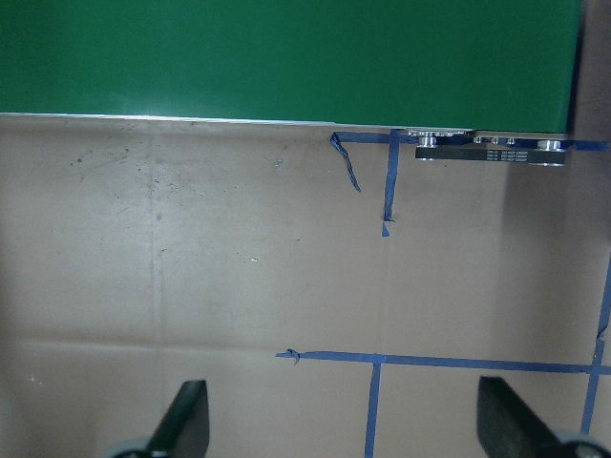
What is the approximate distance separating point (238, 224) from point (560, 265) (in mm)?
343

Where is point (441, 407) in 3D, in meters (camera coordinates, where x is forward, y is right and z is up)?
(0.499, 0.151, -0.201)

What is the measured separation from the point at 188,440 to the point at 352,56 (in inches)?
13.01

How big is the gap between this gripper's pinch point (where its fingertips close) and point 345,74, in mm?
287

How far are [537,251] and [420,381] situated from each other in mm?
188

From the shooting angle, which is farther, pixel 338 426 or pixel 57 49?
pixel 338 426

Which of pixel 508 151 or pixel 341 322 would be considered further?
pixel 341 322

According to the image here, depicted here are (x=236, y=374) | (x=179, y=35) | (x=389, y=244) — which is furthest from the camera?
(x=236, y=374)

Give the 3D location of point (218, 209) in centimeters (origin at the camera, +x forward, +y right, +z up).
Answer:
(47.2, -9.5, 2.1)

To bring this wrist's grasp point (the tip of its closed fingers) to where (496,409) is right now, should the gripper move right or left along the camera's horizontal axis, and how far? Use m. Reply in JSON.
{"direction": "right", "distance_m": 0.044}

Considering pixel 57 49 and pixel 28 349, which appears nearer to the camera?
pixel 57 49

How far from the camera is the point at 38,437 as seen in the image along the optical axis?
52.7 cm

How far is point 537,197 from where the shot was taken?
1.494 ft

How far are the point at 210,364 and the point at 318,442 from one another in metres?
0.15

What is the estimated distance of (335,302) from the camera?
1.587 feet

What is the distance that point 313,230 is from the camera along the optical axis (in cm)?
47.2

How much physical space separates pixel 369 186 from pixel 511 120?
146 millimetres

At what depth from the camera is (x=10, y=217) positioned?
0.48 meters

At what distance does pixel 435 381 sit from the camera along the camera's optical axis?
0.49 meters

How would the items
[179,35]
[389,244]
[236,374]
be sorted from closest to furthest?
[179,35]
[389,244]
[236,374]

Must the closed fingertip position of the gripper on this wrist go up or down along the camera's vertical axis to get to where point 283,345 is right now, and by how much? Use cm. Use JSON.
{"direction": "down", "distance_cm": 7.3}

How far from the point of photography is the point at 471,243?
46.7cm

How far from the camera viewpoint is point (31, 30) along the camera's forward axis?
0.38 metres

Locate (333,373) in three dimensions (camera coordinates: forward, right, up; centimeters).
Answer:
(49.7, 2.9, -16.2)

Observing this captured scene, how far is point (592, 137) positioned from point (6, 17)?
558mm

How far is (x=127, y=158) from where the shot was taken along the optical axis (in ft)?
1.53

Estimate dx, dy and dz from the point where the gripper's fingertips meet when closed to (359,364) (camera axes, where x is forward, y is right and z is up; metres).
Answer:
(0.334, 0.046, -0.093)
